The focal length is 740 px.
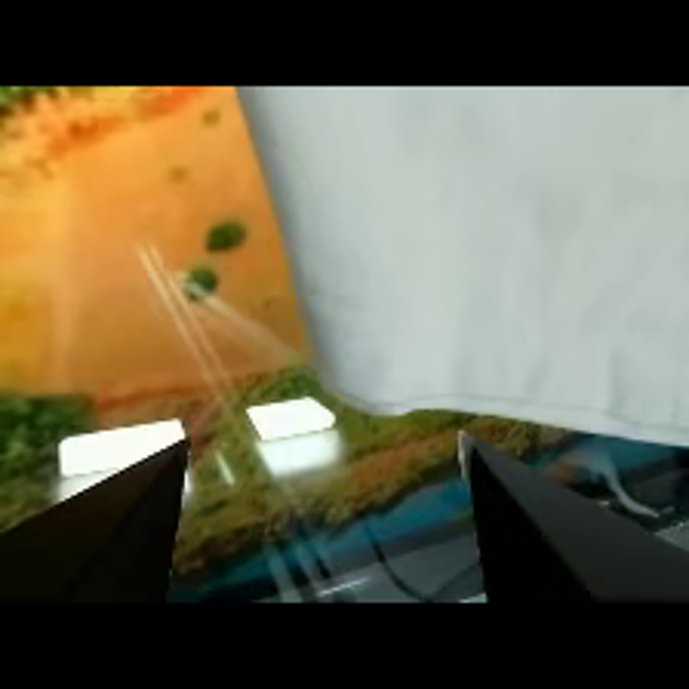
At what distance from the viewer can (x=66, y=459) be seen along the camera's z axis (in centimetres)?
19.9
